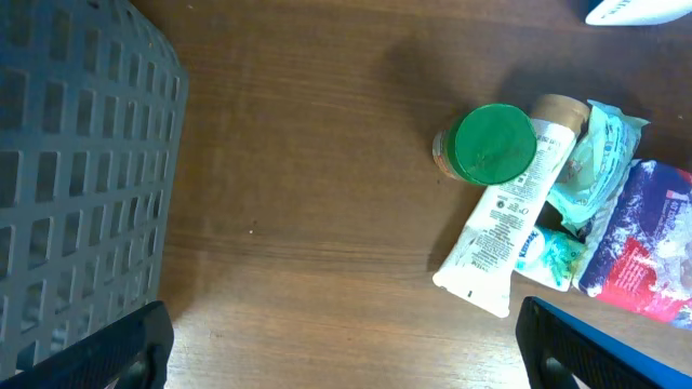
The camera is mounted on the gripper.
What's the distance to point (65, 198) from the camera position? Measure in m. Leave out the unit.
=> 0.196
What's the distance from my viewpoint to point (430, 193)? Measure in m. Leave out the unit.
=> 0.366
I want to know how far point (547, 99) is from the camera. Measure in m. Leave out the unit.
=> 0.324
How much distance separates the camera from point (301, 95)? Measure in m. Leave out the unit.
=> 0.359
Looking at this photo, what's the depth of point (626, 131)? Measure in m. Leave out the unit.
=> 0.310
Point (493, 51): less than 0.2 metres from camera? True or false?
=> false
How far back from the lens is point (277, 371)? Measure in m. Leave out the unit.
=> 0.390
